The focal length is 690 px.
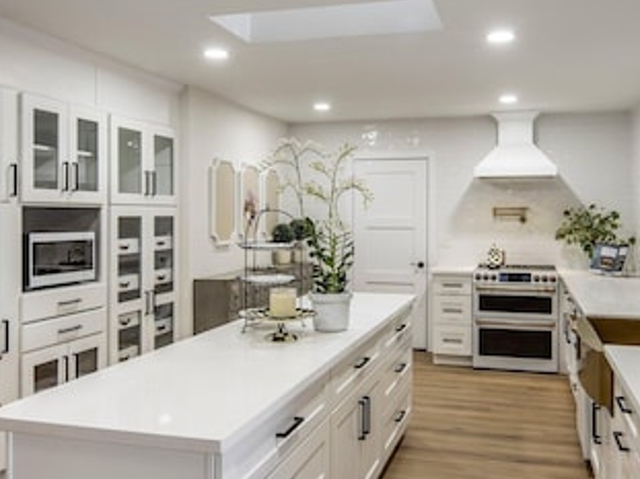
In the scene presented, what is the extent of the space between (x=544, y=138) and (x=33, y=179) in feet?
15.5

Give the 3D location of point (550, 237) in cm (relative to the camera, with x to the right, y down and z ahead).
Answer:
(226, -1, 664)

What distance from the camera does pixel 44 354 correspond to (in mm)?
3739

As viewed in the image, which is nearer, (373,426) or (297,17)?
(373,426)

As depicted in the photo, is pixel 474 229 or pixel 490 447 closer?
pixel 490 447

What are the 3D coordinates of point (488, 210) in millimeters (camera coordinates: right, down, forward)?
(1692, -280, 6838)

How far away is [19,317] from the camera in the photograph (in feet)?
11.8

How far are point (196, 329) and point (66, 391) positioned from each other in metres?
3.27

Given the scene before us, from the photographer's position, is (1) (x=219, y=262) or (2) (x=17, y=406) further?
(1) (x=219, y=262)

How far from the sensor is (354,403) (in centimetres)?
283

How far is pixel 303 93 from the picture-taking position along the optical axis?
558 centimetres

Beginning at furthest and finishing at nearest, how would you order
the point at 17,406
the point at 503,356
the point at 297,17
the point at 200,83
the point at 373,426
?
the point at 503,356, the point at 200,83, the point at 297,17, the point at 373,426, the point at 17,406

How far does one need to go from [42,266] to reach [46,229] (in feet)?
0.83

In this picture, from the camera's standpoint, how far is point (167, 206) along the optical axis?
498cm

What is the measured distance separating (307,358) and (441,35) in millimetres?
2196

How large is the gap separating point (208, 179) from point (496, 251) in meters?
2.85

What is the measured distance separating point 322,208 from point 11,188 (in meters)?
4.16

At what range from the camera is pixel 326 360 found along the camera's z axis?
2379mm

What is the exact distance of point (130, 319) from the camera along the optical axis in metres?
4.51

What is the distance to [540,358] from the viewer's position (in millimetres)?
6046

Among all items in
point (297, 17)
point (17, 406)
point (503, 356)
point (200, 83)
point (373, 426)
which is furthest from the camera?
point (503, 356)

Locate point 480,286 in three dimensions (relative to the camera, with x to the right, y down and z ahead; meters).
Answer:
(1.47, 0.44, 6.22)

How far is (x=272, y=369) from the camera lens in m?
2.26
